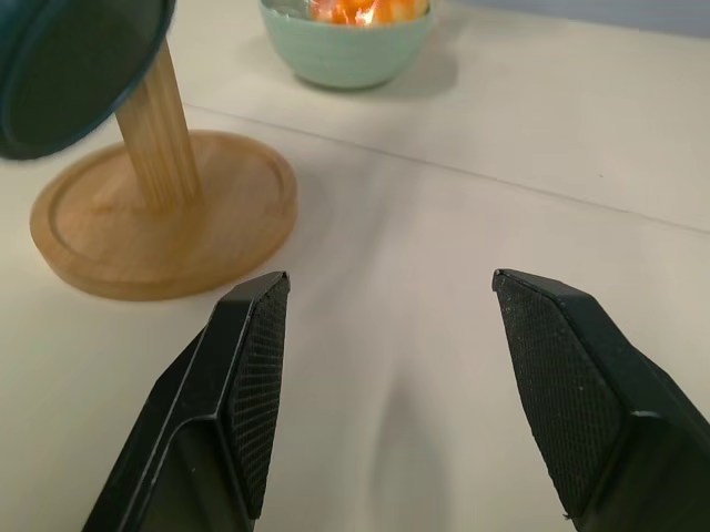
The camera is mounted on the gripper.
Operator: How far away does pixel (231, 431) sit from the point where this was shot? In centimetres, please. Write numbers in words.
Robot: six centimetres
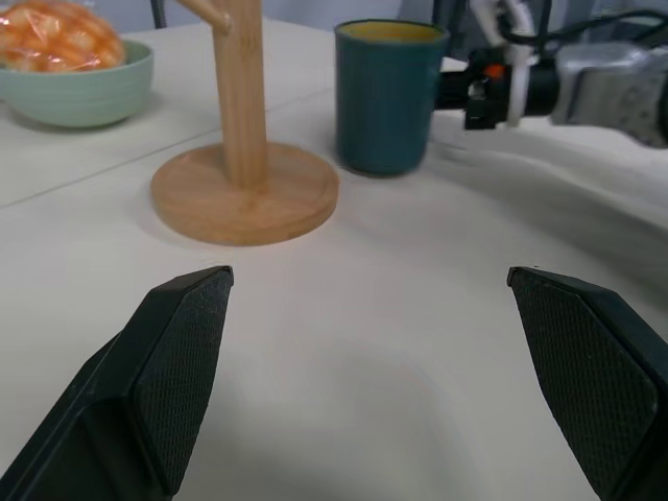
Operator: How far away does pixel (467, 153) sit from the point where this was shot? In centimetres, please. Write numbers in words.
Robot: thirty-eight centimetres
